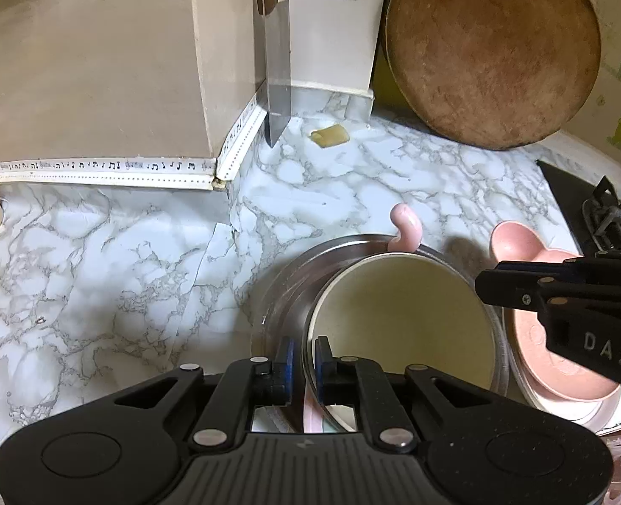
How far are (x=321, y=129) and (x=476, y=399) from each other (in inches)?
16.31

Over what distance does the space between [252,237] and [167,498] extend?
0.285 m

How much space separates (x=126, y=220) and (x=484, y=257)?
1.350ft

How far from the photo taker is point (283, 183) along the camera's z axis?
36.7cm

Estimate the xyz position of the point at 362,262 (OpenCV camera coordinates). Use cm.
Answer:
(2.9, 0.6, 17.8)

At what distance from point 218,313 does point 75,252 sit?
0.196 m

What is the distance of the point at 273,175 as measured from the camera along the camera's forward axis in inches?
14.86

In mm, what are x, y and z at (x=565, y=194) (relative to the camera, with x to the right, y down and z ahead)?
(467, -111, 433)

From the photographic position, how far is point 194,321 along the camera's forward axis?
255 mm

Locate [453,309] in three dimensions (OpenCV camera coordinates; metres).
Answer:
(0.086, 0.033, 0.174)

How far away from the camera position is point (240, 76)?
11.50 inches

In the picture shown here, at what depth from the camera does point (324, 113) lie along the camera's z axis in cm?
46.0

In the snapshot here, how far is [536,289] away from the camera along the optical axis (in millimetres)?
116

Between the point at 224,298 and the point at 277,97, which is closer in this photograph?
the point at 224,298

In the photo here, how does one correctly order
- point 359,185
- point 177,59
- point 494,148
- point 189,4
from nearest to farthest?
1. point 189,4
2. point 177,59
3. point 359,185
4. point 494,148

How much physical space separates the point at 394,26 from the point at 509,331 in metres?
0.379

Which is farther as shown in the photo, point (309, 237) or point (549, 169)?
point (549, 169)

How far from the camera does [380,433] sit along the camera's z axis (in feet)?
0.193

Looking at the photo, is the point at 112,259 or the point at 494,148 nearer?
the point at 112,259

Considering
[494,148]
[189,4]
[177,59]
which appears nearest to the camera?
[189,4]

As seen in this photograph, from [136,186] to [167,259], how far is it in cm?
8.2

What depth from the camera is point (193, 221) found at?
315 mm

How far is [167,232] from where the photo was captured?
0.311 metres
